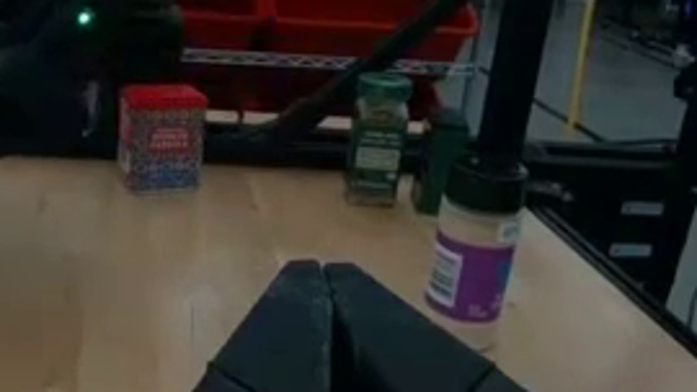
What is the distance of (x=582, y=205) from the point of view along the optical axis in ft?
2.811

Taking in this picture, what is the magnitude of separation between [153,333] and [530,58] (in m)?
0.468

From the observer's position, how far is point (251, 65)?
2.061m

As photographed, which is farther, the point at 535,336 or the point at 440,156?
the point at 440,156

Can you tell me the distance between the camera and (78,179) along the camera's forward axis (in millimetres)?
684

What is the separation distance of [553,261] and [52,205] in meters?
0.388

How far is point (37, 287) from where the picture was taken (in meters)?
0.509

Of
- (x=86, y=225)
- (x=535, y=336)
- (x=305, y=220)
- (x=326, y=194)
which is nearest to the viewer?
(x=535, y=336)

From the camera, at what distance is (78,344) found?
45.8cm

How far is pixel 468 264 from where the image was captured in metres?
0.493

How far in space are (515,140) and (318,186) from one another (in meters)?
0.206

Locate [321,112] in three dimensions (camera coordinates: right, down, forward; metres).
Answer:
(-0.027, -0.077, 0.768)

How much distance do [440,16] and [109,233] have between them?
367 mm

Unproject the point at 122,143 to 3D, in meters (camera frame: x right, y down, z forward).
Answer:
(-0.191, -0.045, 0.688)

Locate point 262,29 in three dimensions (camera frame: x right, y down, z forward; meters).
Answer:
(-0.218, -0.413, 2.047)

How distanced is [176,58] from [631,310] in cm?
42.3

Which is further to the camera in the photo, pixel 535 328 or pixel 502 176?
pixel 535 328

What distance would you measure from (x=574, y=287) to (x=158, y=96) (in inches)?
13.77

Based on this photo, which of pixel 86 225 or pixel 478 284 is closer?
pixel 478 284

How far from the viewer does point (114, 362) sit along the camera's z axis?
0.447 metres

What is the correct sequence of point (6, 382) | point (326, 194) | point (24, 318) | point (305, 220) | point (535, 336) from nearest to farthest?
point (6, 382) → point (24, 318) → point (535, 336) → point (305, 220) → point (326, 194)

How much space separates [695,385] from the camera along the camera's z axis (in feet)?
1.700

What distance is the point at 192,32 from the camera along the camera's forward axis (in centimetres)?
198.7
